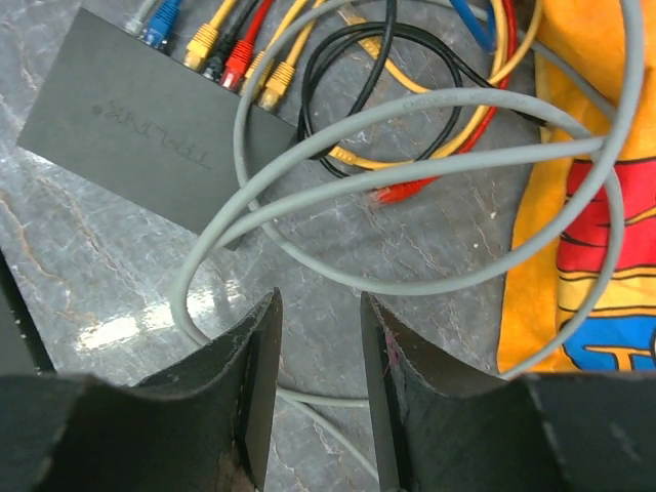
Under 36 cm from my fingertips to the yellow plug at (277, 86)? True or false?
True
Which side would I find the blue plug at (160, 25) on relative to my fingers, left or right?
Left
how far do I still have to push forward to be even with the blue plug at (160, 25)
21.0 cm
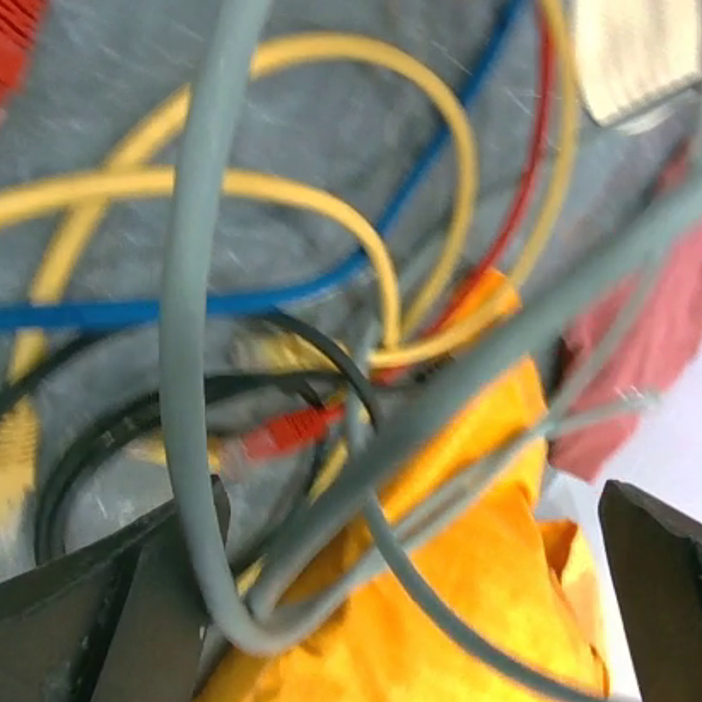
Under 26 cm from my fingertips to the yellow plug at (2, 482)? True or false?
True
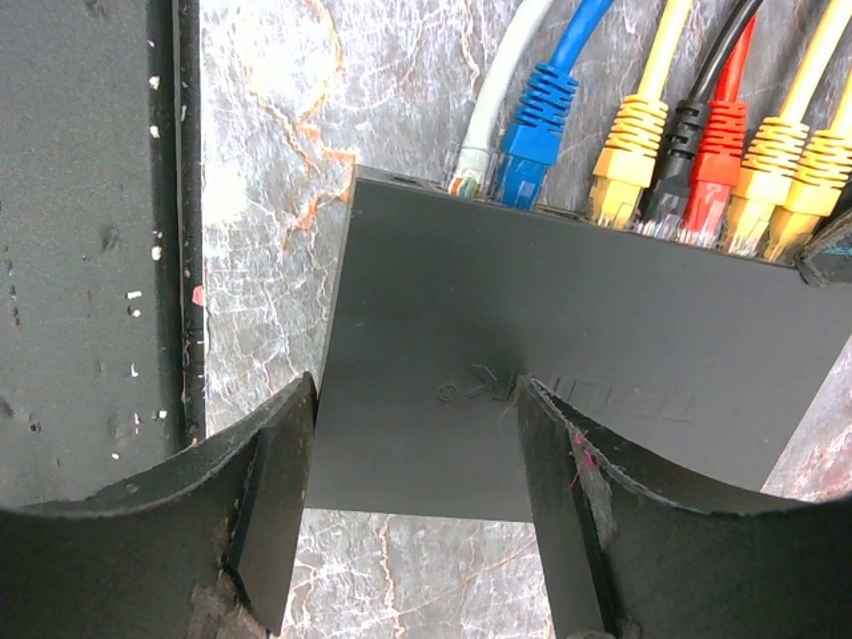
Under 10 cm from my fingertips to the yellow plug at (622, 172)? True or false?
True
